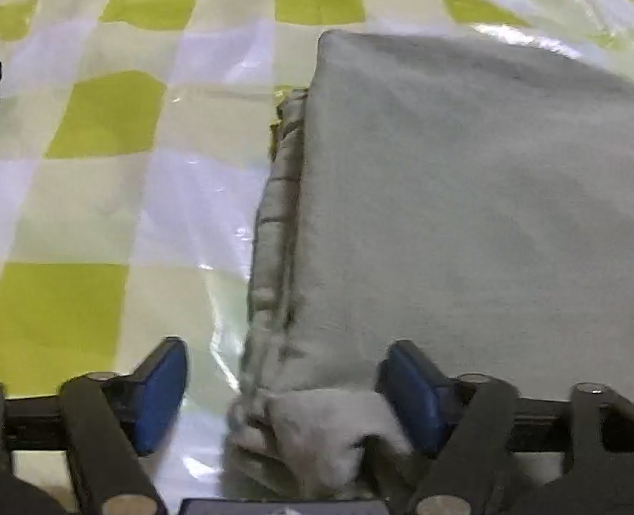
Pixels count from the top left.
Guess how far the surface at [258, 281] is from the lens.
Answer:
183mm
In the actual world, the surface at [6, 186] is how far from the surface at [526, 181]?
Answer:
217mm
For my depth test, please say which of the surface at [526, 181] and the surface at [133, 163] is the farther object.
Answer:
the surface at [133, 163]
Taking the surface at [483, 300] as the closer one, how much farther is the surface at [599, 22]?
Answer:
195mm
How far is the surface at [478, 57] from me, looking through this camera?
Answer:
206mm
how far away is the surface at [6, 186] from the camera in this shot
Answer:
210mm
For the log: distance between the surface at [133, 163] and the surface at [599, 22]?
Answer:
365mm
